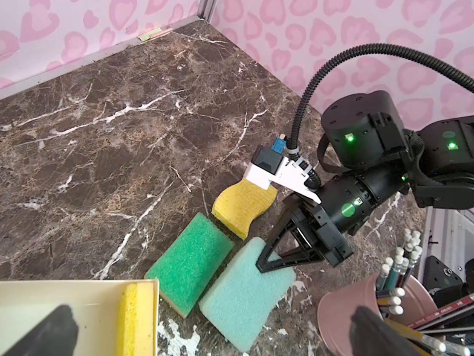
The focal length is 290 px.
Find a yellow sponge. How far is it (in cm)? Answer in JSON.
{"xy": [241, 202], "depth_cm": 44.4}
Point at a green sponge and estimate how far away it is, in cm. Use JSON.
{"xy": [185, 268], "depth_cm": 36.6}
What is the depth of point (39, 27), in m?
0.466
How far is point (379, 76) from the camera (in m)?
0.651
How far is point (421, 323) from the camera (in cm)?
34.5
